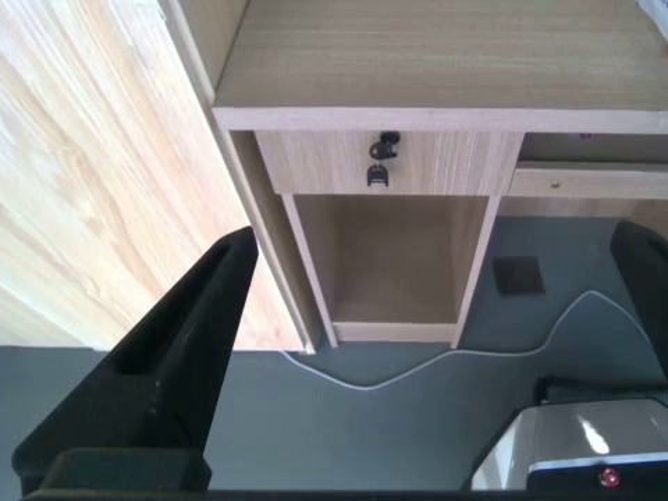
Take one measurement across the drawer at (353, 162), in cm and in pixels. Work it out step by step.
True size ~ 28.5 cm
Edges: (265, 162), (515, 162)
Size in pixels = 515 - 265 = 250 px
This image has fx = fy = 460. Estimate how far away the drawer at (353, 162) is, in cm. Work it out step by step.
Distance from the camera = focal length * true size / size in pixels = 460 * 28.5 / 250 = 52.4 cm
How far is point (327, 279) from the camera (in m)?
0.87
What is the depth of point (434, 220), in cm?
108.3
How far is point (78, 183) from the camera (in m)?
0.53
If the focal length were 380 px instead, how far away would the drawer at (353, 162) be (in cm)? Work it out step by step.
Distance from the camera = focal length * true size / size in pixels = 380 * 28.5 / 250 = 43.3 cm
